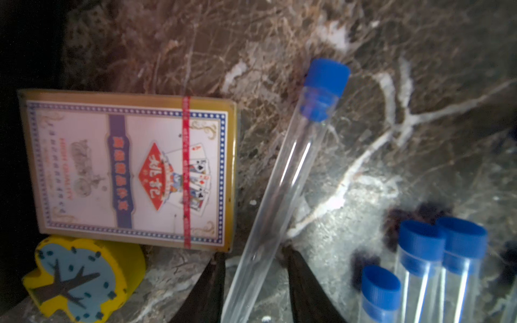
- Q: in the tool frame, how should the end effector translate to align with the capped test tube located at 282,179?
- The in-plane displacement between the gripper axis and the capped test tube located at 282,179 amounts to 1.4 cm to the right and 3.9 cm up.
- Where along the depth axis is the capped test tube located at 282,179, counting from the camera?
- The depth of the capped test tube located at 282,179 is 8.9 cm.
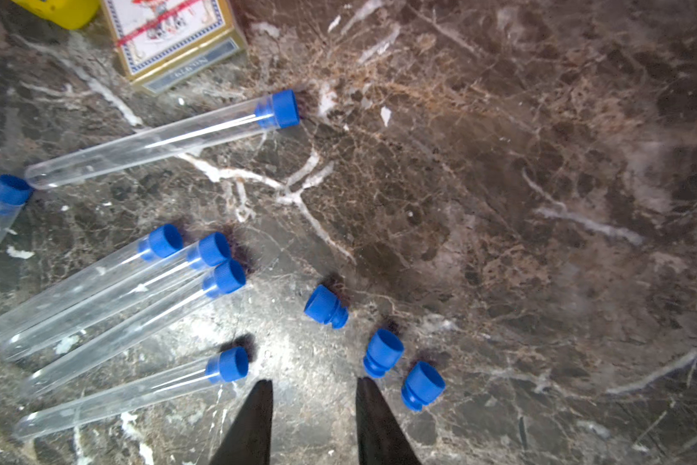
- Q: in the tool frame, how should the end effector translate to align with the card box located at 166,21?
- The in-plane displacement between the gripper axis and the card box located at 166,21 amounts to 7.0 cm to the left and 11.0 cm up.
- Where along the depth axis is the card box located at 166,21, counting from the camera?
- The depth of the card box located at 166,21 is 13.5 cm.
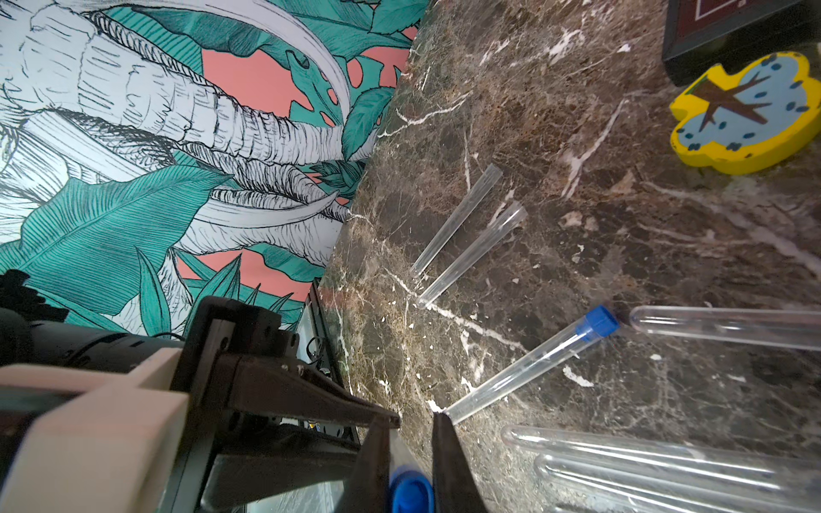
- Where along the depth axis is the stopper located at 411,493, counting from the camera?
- The depth of the stopper located at 411,493 is 8.1 cm.
